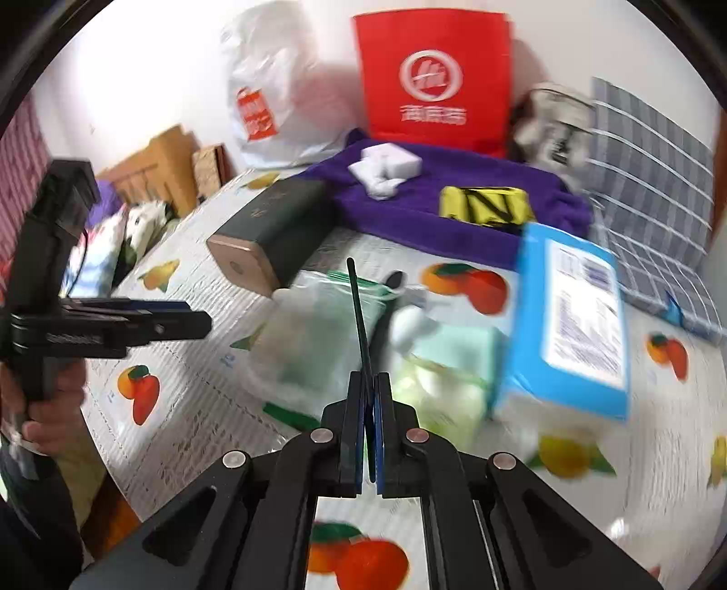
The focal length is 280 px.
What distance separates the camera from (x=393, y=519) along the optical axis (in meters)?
0.136

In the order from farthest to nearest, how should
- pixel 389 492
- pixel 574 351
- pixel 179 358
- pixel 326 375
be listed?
pixel 179 358 → pixel 326 375 → pixel 574 351 → pixel 389 492

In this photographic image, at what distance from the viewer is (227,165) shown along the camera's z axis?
2.451 ft

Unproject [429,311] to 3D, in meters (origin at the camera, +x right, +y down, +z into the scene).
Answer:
(0.051, 0.002, 0.234)

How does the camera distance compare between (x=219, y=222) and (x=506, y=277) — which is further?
(x=219, y=222)

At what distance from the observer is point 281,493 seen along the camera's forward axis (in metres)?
0.054

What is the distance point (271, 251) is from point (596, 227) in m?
0.353

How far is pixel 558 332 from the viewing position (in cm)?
13.9

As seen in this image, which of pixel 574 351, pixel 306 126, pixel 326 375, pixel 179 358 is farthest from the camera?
pixel 306 126

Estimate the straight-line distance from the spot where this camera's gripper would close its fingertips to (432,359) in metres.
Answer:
0.085

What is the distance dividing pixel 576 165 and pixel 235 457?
0.471 meters

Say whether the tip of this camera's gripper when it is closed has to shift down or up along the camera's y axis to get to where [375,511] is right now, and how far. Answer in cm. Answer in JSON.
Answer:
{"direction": "down", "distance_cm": 8.9}

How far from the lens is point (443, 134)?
36.3 cm

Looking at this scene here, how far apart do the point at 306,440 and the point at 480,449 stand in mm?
134

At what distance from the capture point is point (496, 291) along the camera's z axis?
0.238 metres

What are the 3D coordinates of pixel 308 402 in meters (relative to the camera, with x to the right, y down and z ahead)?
(-0.044, 0.067, 0.190)

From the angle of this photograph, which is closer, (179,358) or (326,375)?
(326,375)

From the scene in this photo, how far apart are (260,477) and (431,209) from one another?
321 mm

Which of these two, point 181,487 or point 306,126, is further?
point 306,126

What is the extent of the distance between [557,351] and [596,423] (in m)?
0.054

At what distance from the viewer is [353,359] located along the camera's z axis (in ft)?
0.629

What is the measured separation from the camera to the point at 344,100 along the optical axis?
1.307 ft

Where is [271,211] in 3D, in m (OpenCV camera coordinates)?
(-0.094, -0.094, 0.246)

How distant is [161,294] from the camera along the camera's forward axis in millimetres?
289

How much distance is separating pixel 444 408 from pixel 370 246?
0.631ft

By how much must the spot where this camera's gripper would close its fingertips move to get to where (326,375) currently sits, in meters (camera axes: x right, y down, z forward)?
(-0.031, 0.011, 0.063)

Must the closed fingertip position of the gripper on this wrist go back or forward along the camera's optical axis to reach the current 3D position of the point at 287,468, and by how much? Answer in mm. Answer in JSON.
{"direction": "back", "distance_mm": 67}
